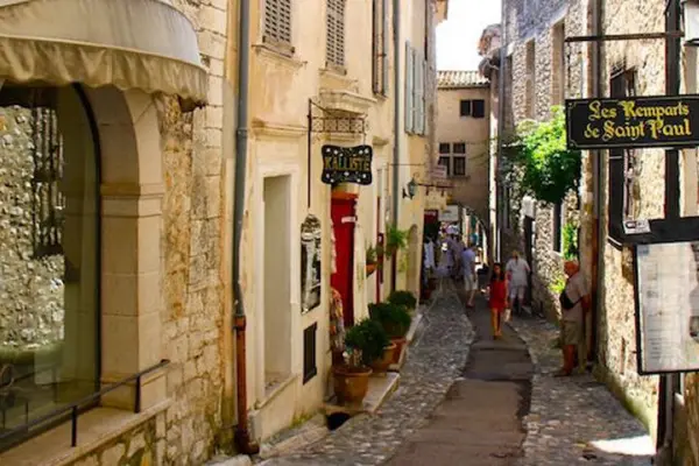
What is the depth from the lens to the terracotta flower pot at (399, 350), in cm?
1385.9
